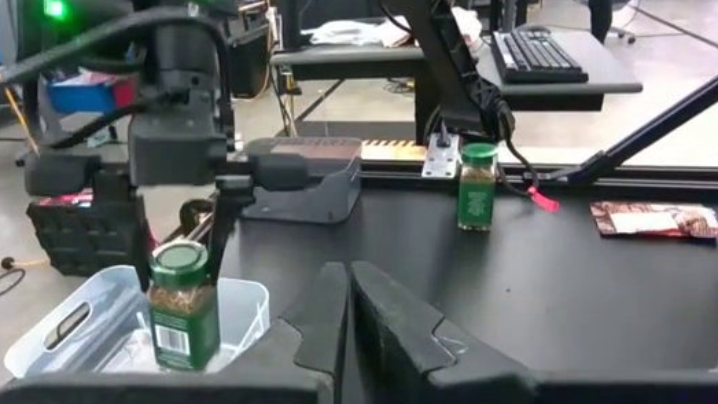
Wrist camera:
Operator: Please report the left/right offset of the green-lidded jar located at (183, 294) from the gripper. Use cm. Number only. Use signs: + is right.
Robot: -10.3
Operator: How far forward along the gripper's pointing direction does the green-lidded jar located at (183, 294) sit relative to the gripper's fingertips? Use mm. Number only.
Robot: 191
